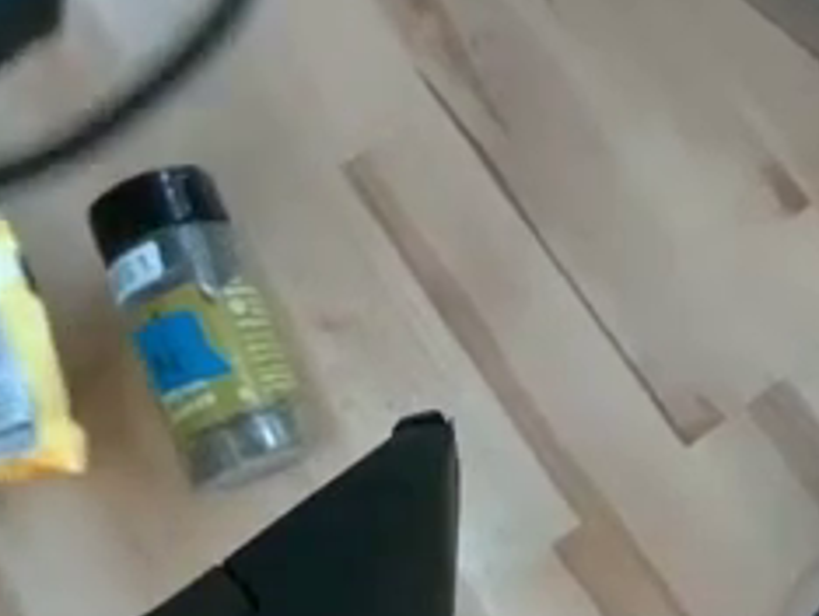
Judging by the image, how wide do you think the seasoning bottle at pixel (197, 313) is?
4.3 cm

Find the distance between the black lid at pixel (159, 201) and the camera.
37.3 cm

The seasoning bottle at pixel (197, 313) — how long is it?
10.6 cm

